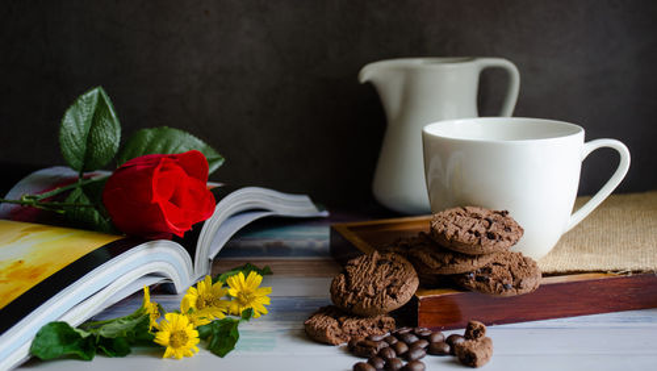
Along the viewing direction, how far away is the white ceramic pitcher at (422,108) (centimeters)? Maybe 74.2 centimeters.
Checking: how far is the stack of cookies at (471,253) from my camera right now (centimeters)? I'd estimate 55.7 centimeters.
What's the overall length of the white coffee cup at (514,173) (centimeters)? Probably 10.9 centimeters.
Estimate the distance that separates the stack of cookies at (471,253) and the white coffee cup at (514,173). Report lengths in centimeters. Somewhere around 6.2 centimeters.
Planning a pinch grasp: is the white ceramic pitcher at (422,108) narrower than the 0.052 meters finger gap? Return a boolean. false
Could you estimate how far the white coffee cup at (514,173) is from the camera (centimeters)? Estimated at 59.1 centimeters.
